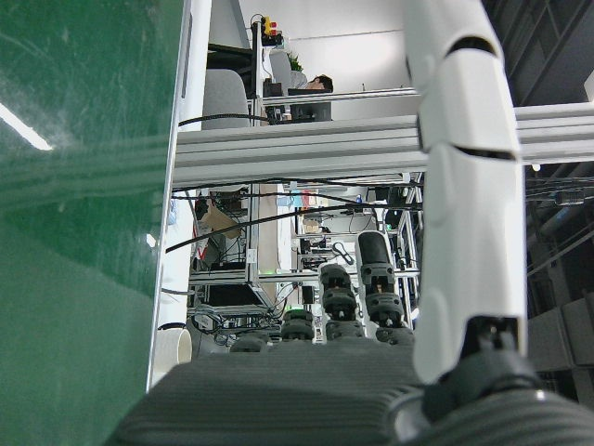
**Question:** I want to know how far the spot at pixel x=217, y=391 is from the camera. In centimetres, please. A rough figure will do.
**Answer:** Estimated at 8 cm.

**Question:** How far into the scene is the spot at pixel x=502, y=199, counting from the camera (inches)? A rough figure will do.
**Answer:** Around 3 in.

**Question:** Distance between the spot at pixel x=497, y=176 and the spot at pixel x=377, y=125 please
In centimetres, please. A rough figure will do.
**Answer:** Best guess: 42 cm.

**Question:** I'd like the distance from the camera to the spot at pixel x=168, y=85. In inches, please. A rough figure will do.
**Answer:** The camera is 13 in from the spot at pixel x=168, y=85.

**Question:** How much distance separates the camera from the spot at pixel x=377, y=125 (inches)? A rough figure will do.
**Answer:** Roughly 19 in.

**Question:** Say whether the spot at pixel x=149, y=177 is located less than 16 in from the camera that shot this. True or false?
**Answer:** True

